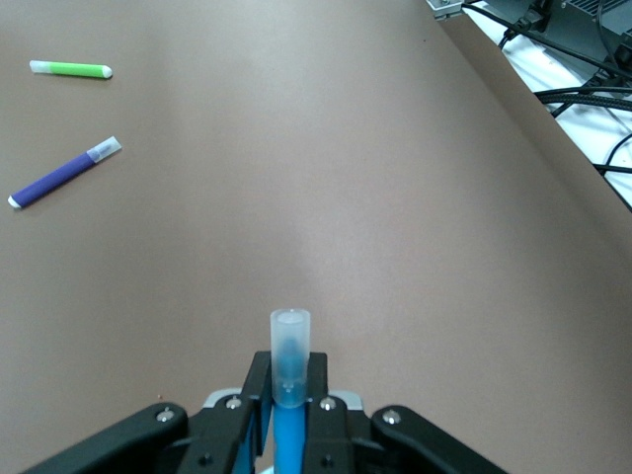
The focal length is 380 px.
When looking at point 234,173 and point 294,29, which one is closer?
point 234,173

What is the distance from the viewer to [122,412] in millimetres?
303

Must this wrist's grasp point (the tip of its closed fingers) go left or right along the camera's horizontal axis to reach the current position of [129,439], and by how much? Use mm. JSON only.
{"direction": "left", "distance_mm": 39}

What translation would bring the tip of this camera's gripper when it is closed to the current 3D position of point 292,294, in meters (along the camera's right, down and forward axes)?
(-0.012, -0.010, 0.172)

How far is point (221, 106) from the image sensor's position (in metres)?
0.471

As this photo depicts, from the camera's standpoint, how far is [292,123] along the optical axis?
0.442 m

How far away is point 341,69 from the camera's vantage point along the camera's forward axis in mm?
479

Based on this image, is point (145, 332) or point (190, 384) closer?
point (190, 384)

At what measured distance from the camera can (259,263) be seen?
0.355m

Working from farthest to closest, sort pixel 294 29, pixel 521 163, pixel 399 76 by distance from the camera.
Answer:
pixel 294 29, pixel 399 76, pixel 521 163

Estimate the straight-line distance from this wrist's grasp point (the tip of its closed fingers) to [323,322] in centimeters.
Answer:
15.7

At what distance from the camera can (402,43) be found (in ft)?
1.611

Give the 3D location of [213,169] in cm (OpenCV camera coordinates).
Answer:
(-11.5, -7.6, 42.1)

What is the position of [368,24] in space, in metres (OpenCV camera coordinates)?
(0.069, -0.295, 0.522)

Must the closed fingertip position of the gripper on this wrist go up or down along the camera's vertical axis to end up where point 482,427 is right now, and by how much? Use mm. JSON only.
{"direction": "down", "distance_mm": 74}

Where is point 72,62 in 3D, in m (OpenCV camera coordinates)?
(-0.364, -0.260, 0.560)

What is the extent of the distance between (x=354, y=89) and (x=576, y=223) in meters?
0.278

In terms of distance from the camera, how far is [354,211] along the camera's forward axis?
37.2 cm

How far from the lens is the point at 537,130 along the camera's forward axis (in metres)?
0.395

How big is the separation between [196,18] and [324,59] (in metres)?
0.239

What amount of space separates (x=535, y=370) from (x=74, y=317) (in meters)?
0.394

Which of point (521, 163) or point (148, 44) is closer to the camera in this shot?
point (521, 163)

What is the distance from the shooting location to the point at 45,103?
51.9cm

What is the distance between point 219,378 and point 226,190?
0.628 feet

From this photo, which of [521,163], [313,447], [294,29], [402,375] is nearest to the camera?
[313,447]

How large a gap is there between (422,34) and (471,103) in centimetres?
14.1

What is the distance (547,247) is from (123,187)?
43.2cm
